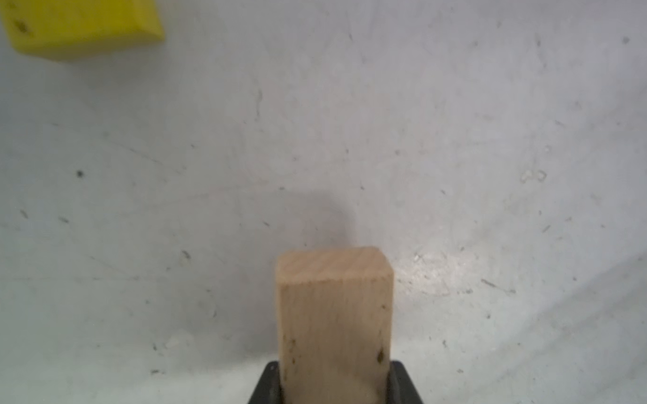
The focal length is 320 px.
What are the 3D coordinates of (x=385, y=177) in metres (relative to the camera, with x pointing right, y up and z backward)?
(0.019, 0.007, -0.096)

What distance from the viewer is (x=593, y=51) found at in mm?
90

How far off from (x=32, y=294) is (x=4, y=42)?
0.066m

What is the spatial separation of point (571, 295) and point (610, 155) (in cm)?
4.7

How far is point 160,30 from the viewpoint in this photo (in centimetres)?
8.0

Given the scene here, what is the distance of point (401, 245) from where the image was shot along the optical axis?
0.102m

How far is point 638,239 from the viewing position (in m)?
0.107

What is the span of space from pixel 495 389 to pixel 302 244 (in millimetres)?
91

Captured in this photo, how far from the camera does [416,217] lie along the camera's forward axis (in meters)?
0.099

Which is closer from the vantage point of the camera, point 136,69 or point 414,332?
point 136,69

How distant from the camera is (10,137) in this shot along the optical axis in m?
0.086

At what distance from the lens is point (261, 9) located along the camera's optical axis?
8.2 cm

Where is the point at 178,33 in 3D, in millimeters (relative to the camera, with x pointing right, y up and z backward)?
(-37, 41, -82)

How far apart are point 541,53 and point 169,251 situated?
0.399 feet

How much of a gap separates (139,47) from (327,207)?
0.064m

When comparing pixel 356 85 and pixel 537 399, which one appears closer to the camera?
pixel 356 85

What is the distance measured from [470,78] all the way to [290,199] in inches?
2.42

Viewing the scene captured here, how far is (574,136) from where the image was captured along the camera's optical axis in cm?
9.6

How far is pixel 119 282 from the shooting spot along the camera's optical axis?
99mm

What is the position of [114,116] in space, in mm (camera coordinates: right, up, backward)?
(-56, 22, -87)
